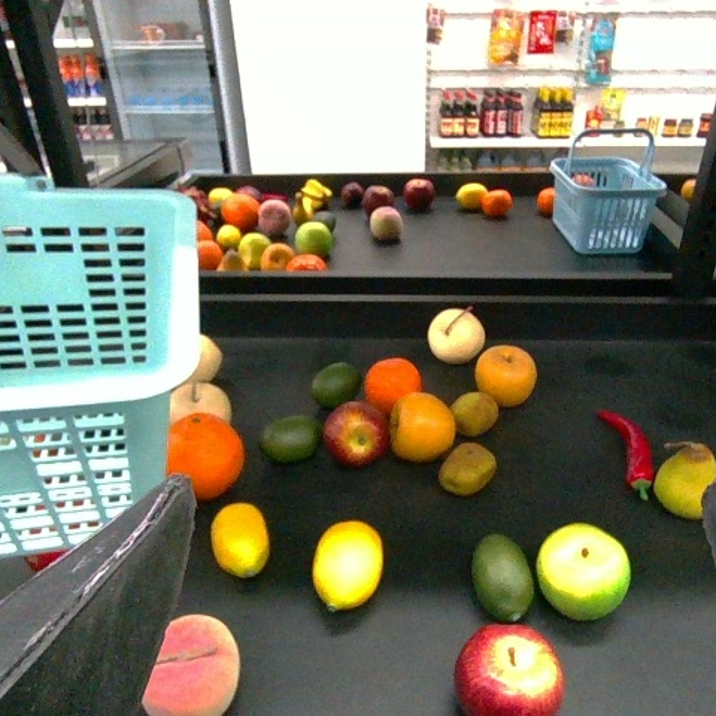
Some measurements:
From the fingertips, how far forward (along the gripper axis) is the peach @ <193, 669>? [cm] 20.0cm
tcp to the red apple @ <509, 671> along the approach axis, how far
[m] 0.201m
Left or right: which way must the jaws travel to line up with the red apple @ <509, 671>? right
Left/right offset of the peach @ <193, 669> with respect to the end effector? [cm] left: 16.5cm
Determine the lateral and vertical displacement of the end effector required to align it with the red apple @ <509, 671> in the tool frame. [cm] right: 7.9cm and down: 36.4cm
